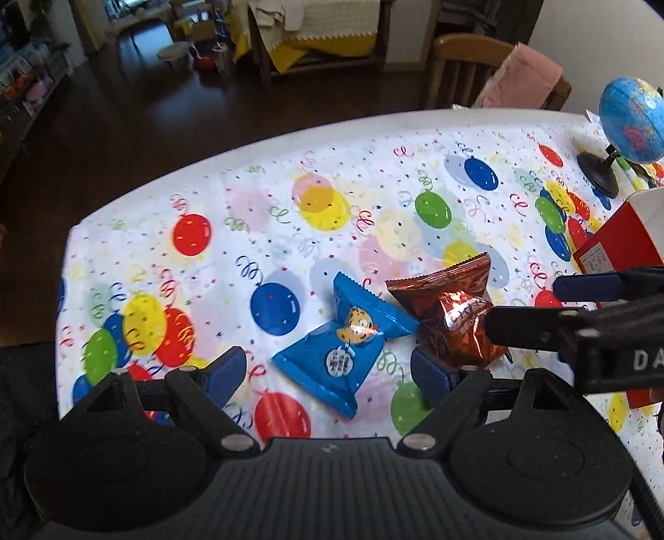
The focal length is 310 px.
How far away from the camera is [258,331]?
233mm

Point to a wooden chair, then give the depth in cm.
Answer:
(469,67), 60.3 cm

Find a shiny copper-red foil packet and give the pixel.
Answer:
[452,320]

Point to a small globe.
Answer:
(631, 121)

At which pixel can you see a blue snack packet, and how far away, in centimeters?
(344, 349), 19.6 centimeters

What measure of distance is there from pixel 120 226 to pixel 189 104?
1735 millimetres

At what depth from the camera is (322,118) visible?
145.3 centimetres

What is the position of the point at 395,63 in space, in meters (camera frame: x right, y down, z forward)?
(0.448, -1.422, 1.683)

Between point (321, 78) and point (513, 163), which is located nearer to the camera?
point (513, 163)

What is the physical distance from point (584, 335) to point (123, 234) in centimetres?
35.8

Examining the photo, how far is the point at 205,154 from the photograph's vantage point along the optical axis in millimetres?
1328

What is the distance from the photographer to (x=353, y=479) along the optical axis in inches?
1.95

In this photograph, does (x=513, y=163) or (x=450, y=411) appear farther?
(x=513, y=163)

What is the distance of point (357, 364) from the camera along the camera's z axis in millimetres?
196

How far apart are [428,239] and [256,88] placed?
180.2 cm

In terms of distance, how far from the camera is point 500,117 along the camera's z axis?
1.269 feet

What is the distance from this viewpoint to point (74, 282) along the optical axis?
241 mm

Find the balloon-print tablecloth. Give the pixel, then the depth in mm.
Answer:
(233, 232), 271 mm

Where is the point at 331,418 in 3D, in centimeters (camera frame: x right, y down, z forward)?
(0.2, 10.1, 20.6)

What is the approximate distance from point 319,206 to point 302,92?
162.9 cm

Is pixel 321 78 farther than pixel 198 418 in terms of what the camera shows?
Yes

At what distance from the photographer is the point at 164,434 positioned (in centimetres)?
5.6
